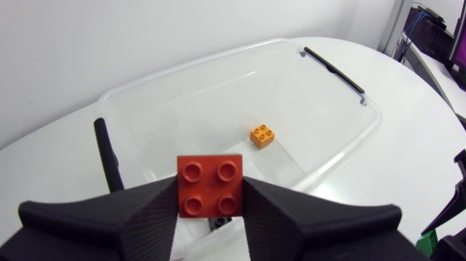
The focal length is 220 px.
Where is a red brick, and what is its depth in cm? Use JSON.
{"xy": [210, 185], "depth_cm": 10.0}
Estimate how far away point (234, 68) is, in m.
0.281
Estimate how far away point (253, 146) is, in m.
0.384
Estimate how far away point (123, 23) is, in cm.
40.1
